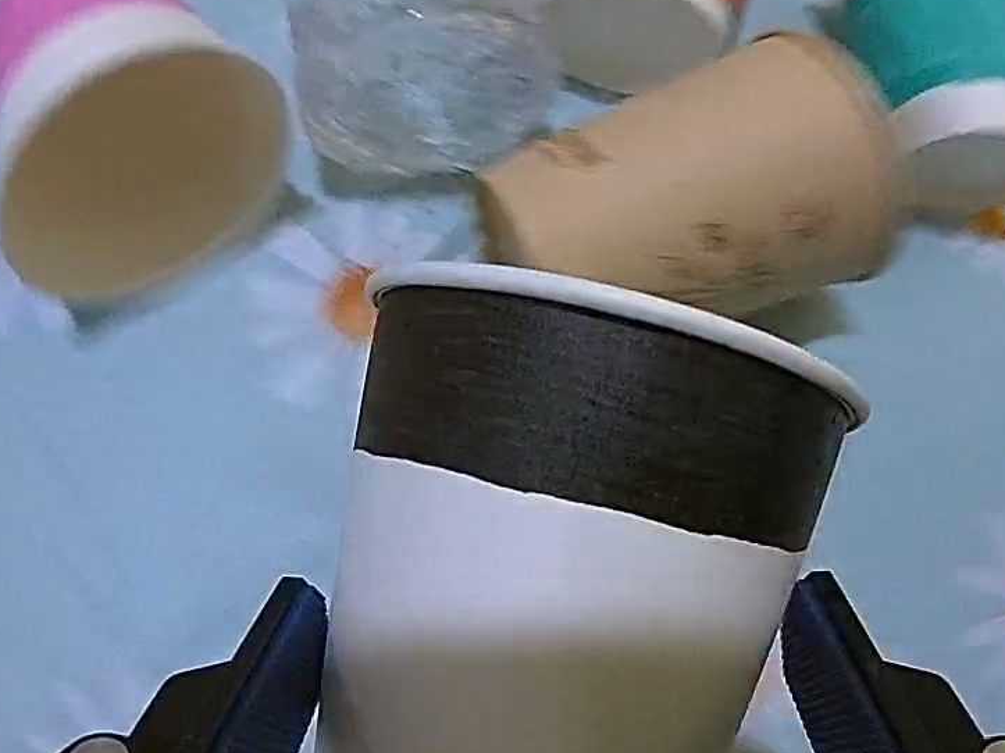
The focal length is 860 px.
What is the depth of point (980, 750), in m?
0.076
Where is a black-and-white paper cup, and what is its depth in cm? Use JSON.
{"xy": [592, 477], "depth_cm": 9.2}
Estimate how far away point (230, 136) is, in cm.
18.4
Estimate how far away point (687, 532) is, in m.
0.094
